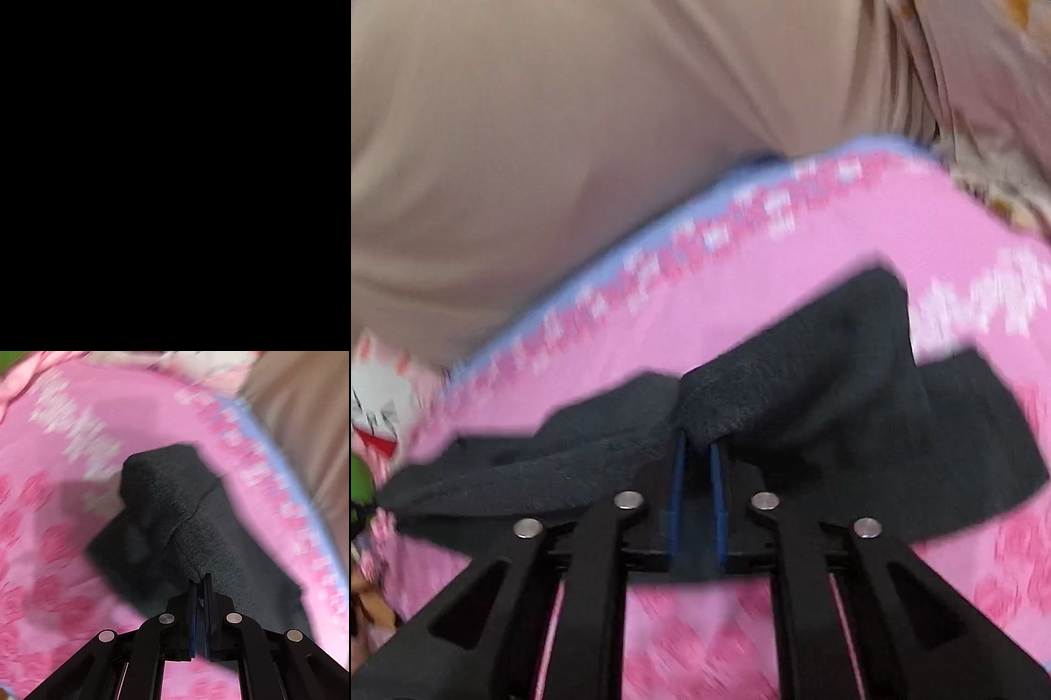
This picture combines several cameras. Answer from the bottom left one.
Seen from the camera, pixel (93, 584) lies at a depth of 6.1 inches.
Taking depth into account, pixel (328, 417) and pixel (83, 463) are 18.9 inches apart.
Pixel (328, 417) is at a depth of 11.0 inches.
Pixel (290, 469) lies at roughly 18.1 inches from the camera.
